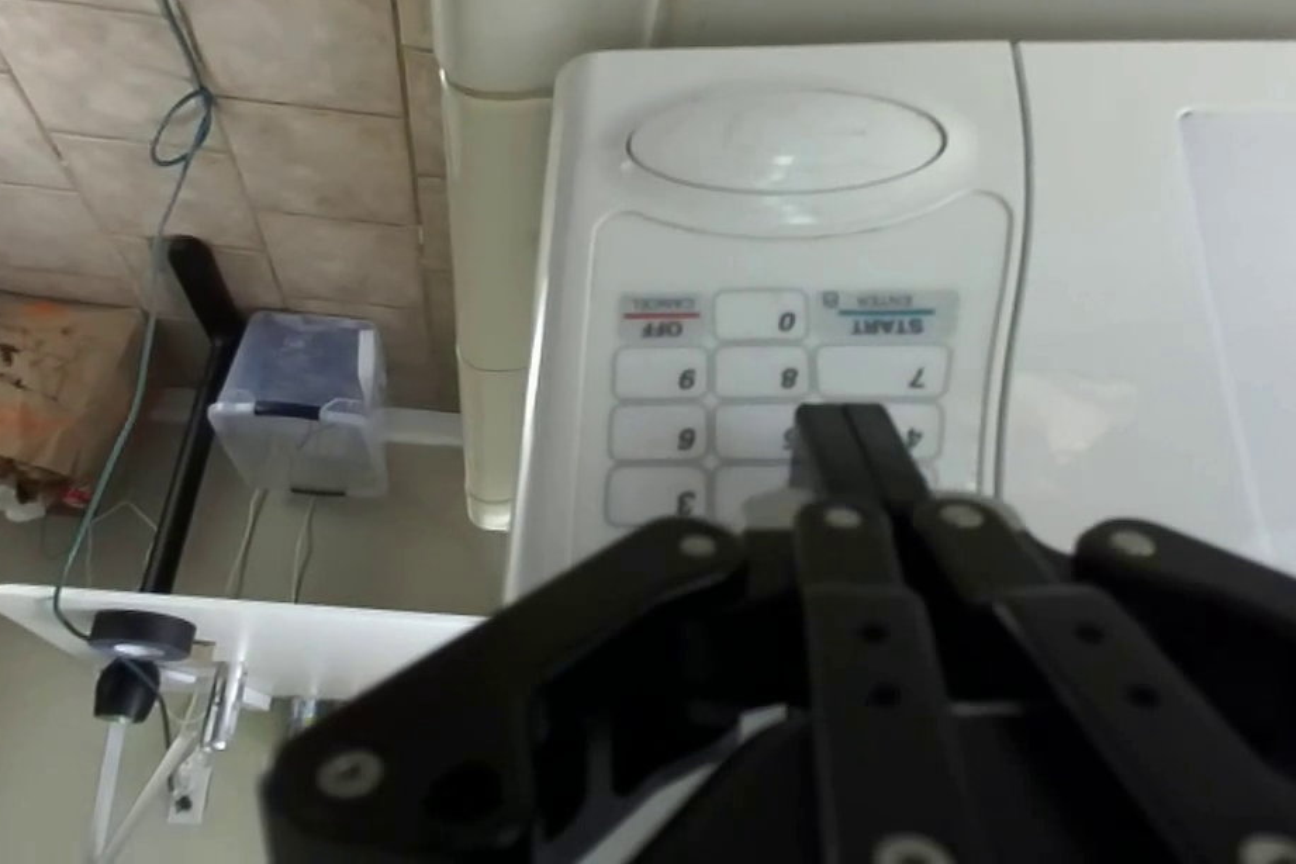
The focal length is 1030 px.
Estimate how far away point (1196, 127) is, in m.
0.210
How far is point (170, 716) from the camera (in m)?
2.062
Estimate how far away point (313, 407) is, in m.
2.148
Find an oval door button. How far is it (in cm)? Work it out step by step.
Pixel: (785, 142)
Edge pixels: (628, 140), (944, 140)
Size in pixels = 944 - 628 = 316 px
True size ≈ 6.4 cm
Depth = focal length · true size / size in pixels = 1030 · 6.4 / 316 = 20.9 cm
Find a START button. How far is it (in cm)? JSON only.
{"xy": [885, 327], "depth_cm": 19.0}
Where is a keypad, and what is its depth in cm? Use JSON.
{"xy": [659, 431], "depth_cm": 18.5}
